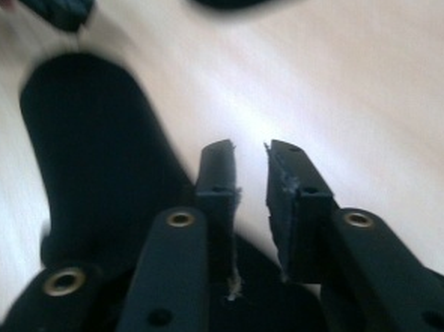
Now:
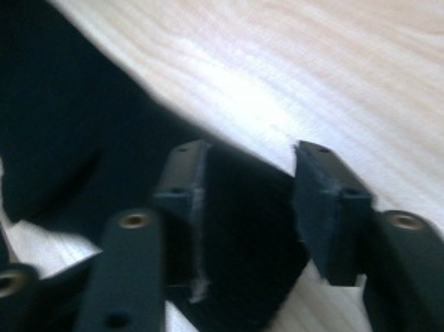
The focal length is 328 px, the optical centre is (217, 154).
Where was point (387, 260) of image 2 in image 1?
on the gripper
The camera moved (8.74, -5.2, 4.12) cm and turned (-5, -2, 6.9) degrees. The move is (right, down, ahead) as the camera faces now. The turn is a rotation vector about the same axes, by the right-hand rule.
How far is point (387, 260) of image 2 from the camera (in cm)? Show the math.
Match in image 1: it moves with the camera, so can't triangulate
Depth by eye ≈ 6.2 cm
